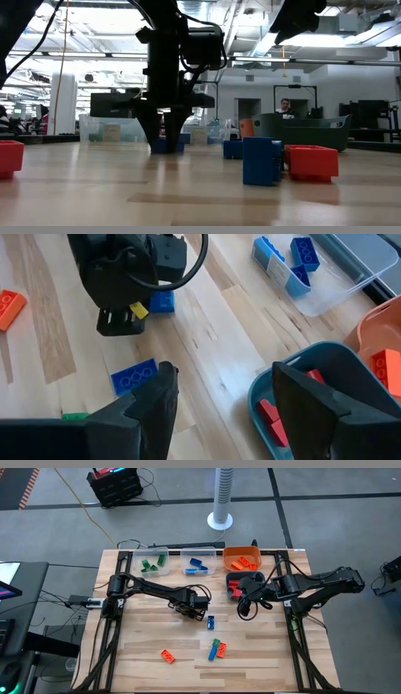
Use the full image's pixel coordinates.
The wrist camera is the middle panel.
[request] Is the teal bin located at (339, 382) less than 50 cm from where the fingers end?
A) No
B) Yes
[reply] B
